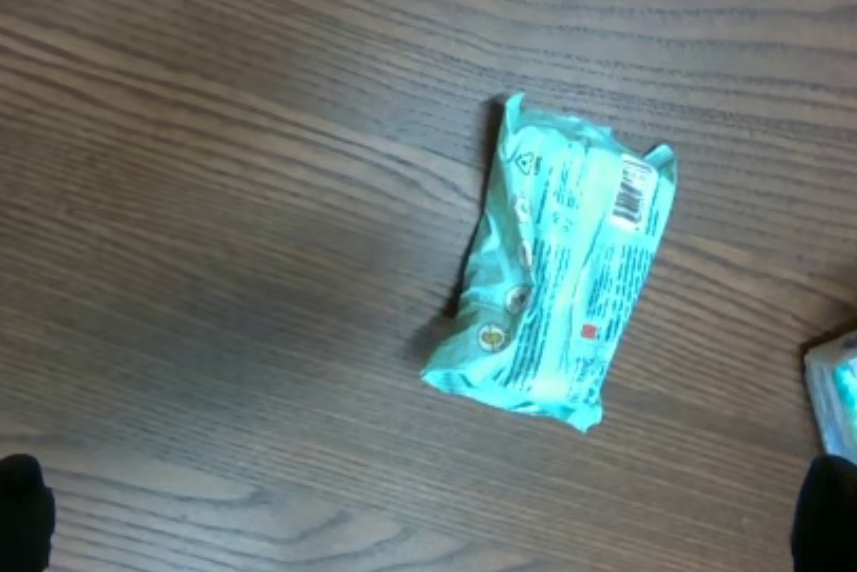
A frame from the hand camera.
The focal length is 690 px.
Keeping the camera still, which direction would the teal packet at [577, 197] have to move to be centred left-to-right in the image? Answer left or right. left
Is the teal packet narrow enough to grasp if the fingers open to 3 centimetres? no
